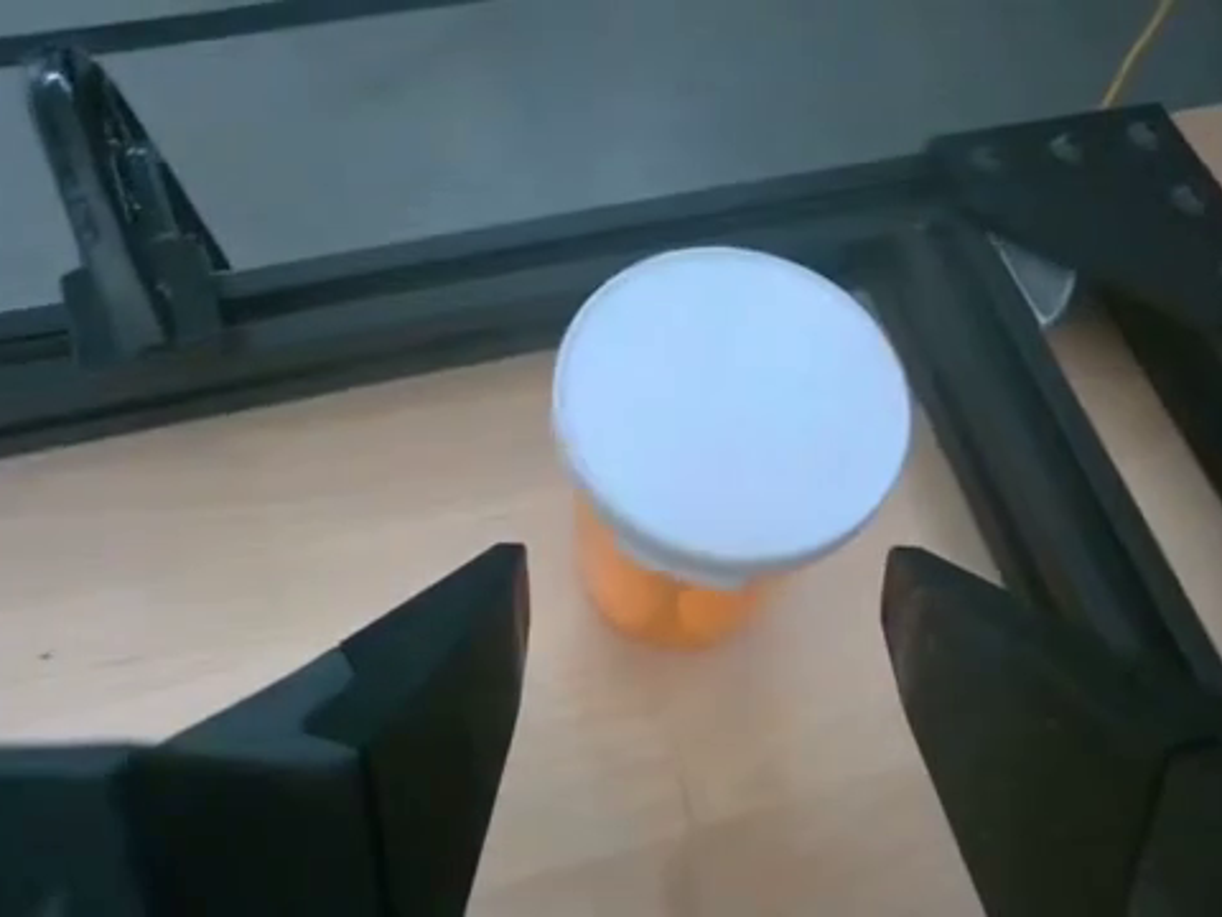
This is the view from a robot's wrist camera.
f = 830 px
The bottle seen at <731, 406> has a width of 0.044 metres.
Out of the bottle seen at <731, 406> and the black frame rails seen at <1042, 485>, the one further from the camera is the black frame rails.
